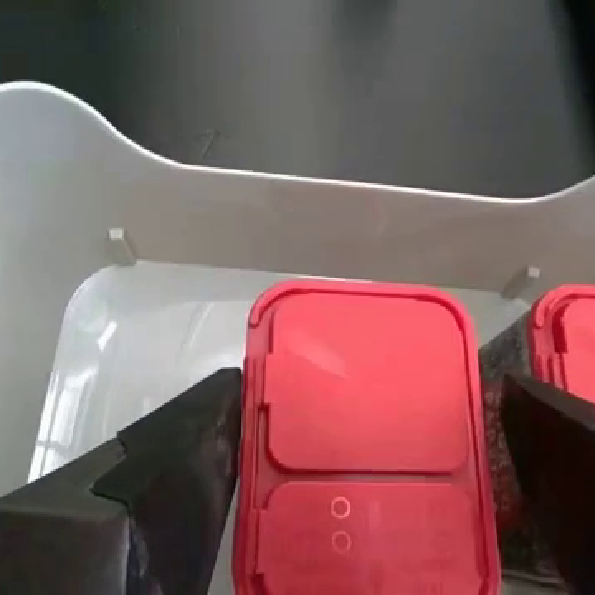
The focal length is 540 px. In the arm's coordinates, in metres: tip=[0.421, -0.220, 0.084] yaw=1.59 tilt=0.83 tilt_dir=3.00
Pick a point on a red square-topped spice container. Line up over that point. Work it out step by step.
Red square-topped spice container: pixel (366, 433)
Spot straight below the gripper: (376, 390)
Gap right in the image ≈ -0.005 m
Gap up in the image ≈ -0.011 m
Image right, in the arm's axes = (cos(yaw), sin(yaw)) = (cos(1.59), sin(1.59)) = (-0.019, 1.000)
Image up, in the arm's axes = (-sin(yaw), cos(yaw)) = (-1.000, -0.019)
Move = gap right × image right + gap up × image up = -0.005 × (-0.019, 1.000) + (-0.011) × (-1.000, -0.019) = (0.011, -0.005) m
Goal = tip + move = (0.421, -0.220) + (0.011, -0.005) = (0.432, -0.225) m
Distance to move = √(0.011² + (-0.005)²) = 0.012 m
Lined up before the move (within 0.02 m)? 0.012 < 0.02, so yes
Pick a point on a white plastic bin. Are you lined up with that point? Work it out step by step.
White plastic bin: pixel (22, 182)
Spot straight below the gripper: (376, 390)
Gap right in the image ≈ -0.085 m
Gap up in the image ≈ 0.053 m
Image right, in the arm's axes = (cos(yaw), sin(yaw)) = (cos(1.59), sin(1.59)) = (-0.019, 1.000)
Image up, in the arm's axes = (-sin(yaw), cos(yaw)) = (-1.000, -0.019)
Move = gap right × image right + gap up × image up = -0.085 × (-0.019, 1.000) + 0.053 × (-1.000, -0.019) = (-0.051, -0.086) m
Goal = tip + move = (0.421, -0.220) + (-0.051, -0.086) = (0.370, -0.306) m
Distance to move = √((-0.051)² + (-0.086)²) = 0.100 m
Lined up (within 0.02 m)? 0.100 ≥ 0.02, so no
